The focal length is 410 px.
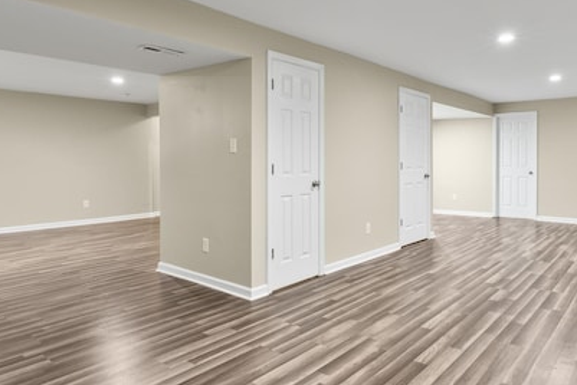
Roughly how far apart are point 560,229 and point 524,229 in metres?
0.61

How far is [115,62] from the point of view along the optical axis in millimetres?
3811

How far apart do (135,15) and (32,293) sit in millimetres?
2817

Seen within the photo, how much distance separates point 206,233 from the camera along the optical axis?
13.6 feet

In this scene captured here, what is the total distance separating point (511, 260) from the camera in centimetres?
455

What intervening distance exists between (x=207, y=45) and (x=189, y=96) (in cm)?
103

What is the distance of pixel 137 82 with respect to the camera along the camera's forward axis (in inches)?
268

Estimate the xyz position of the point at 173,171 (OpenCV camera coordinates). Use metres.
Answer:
(-1.16, -0.24, 4.51)

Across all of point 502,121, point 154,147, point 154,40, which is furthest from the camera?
point 154,147

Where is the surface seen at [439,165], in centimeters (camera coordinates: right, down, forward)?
(342, -60, 875)

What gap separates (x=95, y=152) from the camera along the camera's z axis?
8652 millimetres

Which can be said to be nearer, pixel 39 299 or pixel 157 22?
pixel 157 22

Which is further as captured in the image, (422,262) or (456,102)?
(456,102)

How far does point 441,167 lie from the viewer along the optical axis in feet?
28.6

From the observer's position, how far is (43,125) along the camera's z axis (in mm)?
8010

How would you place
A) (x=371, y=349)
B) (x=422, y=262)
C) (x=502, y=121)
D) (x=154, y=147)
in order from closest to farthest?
(x=371, y=349) < (x=422, y=262) < (x=502, y=121) < (x=154, y=147)

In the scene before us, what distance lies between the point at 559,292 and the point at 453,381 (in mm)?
1980

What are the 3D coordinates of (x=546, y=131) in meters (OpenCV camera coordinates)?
(5.01, -1.18, 7.22)

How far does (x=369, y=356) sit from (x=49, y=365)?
1.90m

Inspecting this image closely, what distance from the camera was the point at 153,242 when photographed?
21.7 feet

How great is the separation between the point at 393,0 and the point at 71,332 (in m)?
3.34

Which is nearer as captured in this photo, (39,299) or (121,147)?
(39,299)

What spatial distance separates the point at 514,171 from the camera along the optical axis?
7.69 meters
